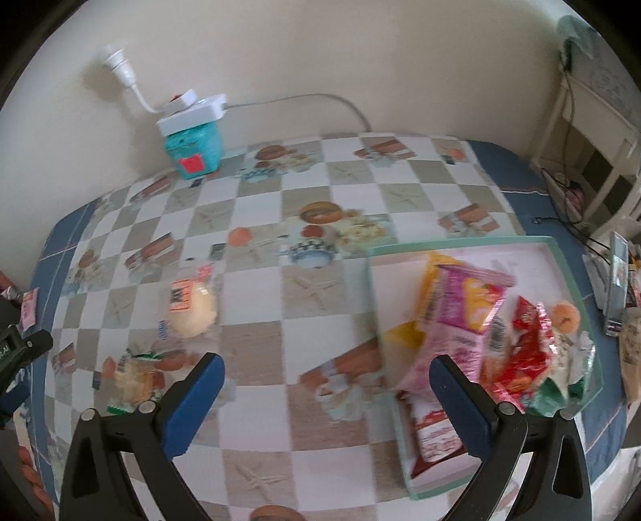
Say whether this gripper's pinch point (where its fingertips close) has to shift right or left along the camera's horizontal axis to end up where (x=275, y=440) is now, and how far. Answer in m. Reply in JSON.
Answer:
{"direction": "left", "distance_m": 0.043}

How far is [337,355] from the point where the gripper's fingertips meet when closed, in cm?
9.0

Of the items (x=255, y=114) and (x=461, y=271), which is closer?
(x=461, y=271)

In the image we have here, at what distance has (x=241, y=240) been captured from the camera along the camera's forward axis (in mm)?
280

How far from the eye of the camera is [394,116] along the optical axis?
1.212 feet

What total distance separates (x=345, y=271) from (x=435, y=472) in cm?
22.0

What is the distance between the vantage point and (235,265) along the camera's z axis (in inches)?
10.36

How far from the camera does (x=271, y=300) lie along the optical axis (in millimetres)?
242

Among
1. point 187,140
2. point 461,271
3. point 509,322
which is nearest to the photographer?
point 461,271

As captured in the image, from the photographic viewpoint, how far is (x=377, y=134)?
37.4 centimetres

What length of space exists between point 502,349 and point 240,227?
31.3 centimetres

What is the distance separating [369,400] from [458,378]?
131 mm

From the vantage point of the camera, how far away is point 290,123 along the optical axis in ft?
1.201

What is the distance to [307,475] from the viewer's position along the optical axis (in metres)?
0.162

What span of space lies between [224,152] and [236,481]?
1.608 feet

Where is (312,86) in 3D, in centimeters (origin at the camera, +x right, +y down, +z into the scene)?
(-2.0, -32.1, 30.9)

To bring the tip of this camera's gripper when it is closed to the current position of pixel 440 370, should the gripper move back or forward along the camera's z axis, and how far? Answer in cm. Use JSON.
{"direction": "back", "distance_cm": 3.7}

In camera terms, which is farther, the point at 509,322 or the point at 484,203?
the point at 484,203

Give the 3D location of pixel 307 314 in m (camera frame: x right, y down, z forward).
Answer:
(-0.016, 0.031, 0.234)

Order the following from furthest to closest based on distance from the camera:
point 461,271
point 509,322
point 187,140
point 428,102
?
1. point 428,102
2. point 187,140
3. point 509,322
4. point 461,271

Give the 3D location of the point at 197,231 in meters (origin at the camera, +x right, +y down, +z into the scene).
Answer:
(-0.169, -0.068, 0.292)

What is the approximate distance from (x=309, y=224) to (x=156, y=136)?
0.363 meters

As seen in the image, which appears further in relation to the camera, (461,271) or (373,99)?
(373,99)

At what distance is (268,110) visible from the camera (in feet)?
1.106

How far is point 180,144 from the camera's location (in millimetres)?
286

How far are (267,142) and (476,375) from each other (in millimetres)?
454

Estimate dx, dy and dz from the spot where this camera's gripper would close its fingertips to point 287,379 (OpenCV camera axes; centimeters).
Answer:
(-3.4, 4.9, 7.6)
